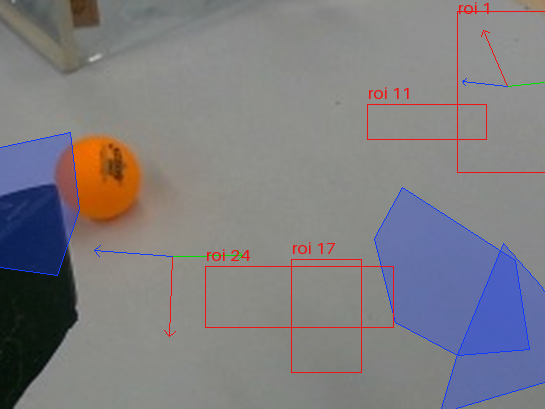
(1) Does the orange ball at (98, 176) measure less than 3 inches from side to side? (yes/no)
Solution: Yes
